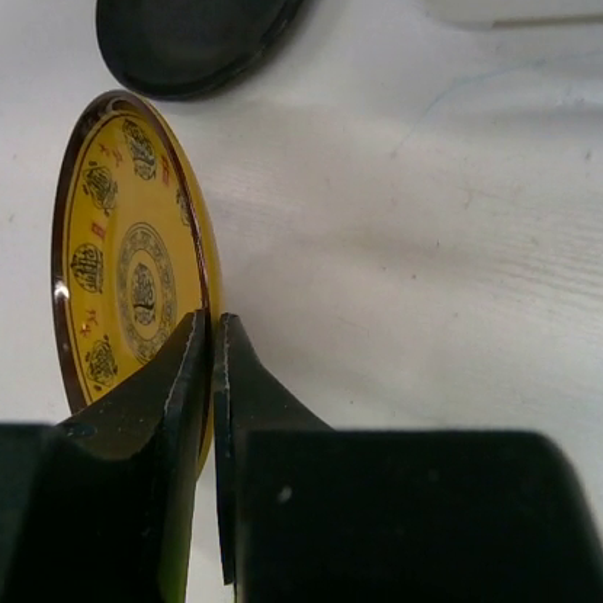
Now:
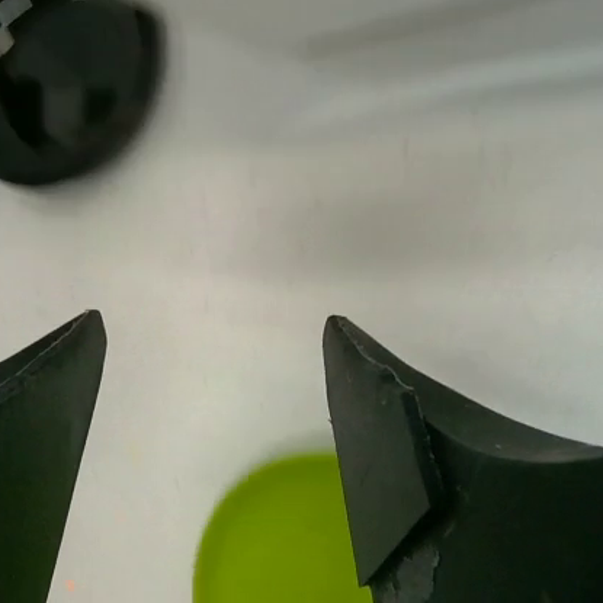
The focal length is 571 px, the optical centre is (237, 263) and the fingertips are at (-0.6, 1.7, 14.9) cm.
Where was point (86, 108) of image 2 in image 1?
[225, 19]
